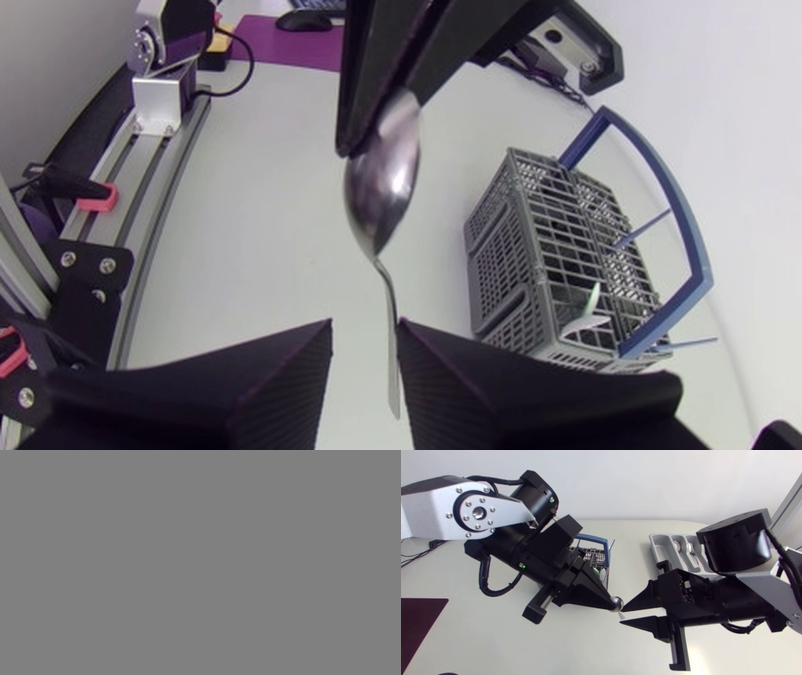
The distance of the surface at <88, 35> from the cutlery basket at <561, 257> is about 2.148 meters.
From the look of it, the surface at <386, 380> is 0.298 meters from the camera.
For the surface at <583, 260> versus the surface at <422, 59>, the deeper object is the surface at <583, 260>.
Relative to the camera, the cutlery basket at <561, 257> sits at a depth of 0.284 meters.
The surface at <619, 230> lies at a distance from the surface at <583, 260> of about 0.090 meters.
Measured from the camera, the farther of the surface at <438, 388> and the surface at <619, 230> is the surface at <619, 230>.
From where the picture was taken, the surface at <598, 133> is about 0.336 meters away.
The photo places the surface at <88, 35> at a depth of 1.233 meters.
